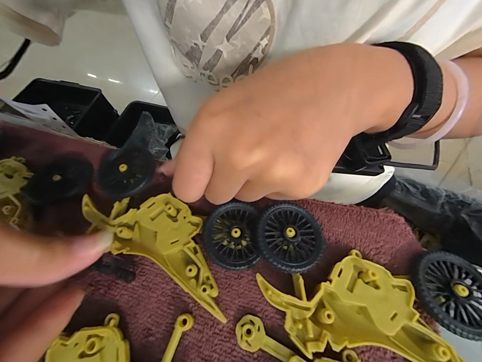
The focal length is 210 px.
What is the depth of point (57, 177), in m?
0.14
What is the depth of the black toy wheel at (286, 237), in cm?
11.4
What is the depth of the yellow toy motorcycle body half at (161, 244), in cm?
12.3
